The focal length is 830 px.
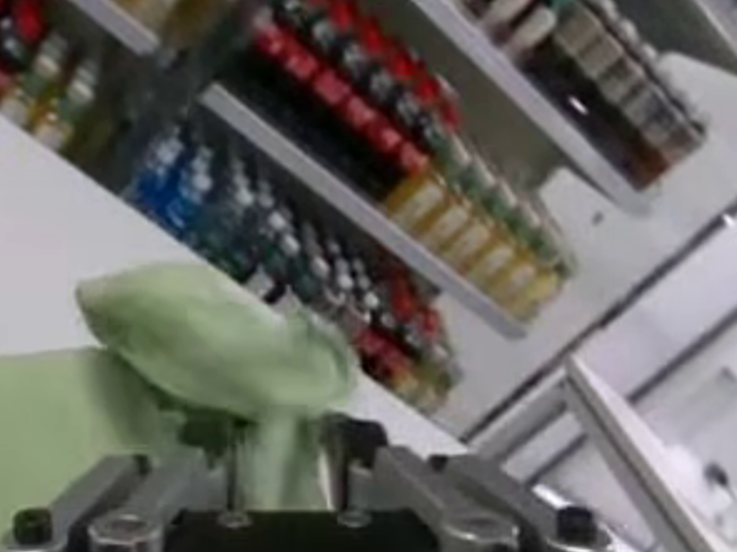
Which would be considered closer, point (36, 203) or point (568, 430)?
point (36, 203)

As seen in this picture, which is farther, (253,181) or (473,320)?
(473,320)

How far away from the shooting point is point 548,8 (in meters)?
1.486

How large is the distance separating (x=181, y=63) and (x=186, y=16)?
87mm

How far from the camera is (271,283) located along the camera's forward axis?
155.2cm

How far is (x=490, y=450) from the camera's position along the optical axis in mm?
1642

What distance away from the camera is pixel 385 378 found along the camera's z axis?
1.738m

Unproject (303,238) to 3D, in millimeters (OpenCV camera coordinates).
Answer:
(-134, -75, 1632)

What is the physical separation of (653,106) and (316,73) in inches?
26.35

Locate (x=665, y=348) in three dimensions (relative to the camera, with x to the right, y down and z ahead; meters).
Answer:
(0.930, 0.226, 2.847)

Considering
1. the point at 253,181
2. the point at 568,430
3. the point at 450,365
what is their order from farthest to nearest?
the point at 568,430 → the point at 450,365 → the point at 253,181

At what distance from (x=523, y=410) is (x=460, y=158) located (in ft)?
1.638

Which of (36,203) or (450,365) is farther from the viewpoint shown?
(450,365)

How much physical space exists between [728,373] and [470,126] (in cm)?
71.5

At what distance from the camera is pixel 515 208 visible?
66.33 inches

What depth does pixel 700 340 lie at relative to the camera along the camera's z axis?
284.6cm

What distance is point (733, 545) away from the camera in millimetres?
1439

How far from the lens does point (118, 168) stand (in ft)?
4.103

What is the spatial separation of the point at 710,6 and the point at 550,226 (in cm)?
49.3

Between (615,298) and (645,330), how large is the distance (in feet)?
3.694

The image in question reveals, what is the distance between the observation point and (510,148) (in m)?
1.970

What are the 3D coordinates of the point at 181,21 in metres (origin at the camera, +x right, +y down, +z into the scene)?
(-0.292, -0.396, 1.235)

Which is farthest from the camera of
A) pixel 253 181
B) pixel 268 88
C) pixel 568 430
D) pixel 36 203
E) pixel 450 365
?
pixel 568 430
